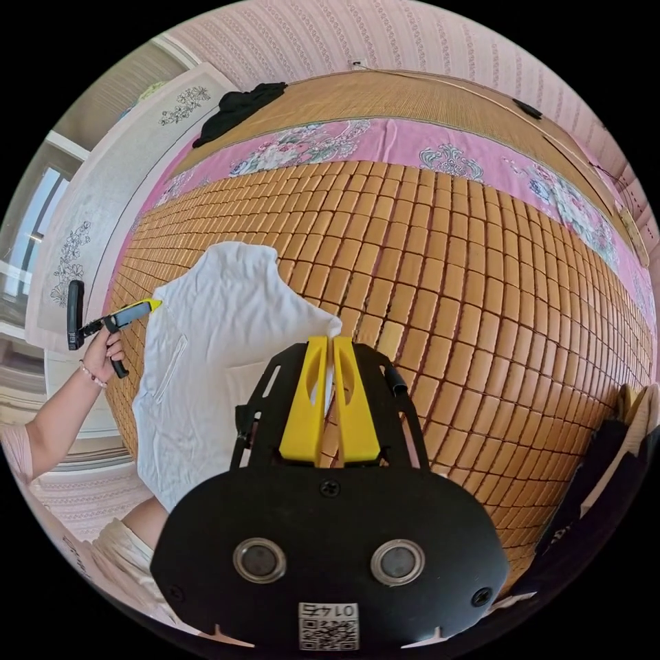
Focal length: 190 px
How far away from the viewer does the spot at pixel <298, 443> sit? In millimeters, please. 60 mm
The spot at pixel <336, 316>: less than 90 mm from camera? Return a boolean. False
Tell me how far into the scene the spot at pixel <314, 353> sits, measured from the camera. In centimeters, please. 10.0 cm
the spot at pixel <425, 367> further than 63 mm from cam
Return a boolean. True
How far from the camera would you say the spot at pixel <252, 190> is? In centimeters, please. 25.5 cm
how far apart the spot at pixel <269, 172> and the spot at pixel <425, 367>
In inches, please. 14.9 in
